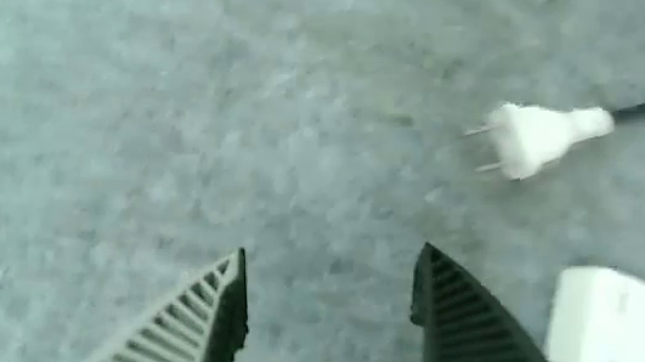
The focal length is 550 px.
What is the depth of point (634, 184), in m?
0.192
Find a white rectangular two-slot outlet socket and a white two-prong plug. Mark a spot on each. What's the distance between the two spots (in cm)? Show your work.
White rectangular two-slot outlet socket: pixel (612, 339), depth ≈ 16.2 cm
White two-prong plug: pixel (531, 137), depth ≈ 17.5 cm
Gap in the image plane ≈ 6.3 cm
Depth gap = 17.5 - 16.2 = 1.3 cm
Total distance = √(gap in the image plane² + depth gap²) = √(6.3² + 1.3²) = 6.4 cm
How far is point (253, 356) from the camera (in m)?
0.164
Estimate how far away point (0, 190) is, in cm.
16.2
